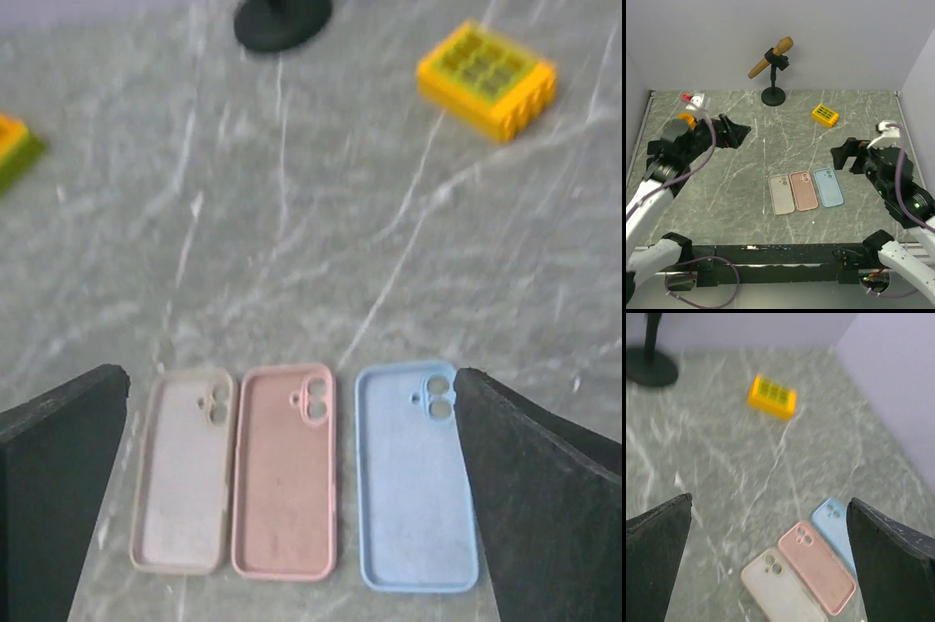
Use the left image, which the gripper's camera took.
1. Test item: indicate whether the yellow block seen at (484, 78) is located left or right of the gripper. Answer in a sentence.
For the yellow block seen at (484, 78), it's right.
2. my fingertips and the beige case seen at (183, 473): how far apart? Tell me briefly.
Estimated at 32.4 cm.
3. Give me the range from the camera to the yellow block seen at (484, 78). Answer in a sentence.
The depth is 46.2 cm.
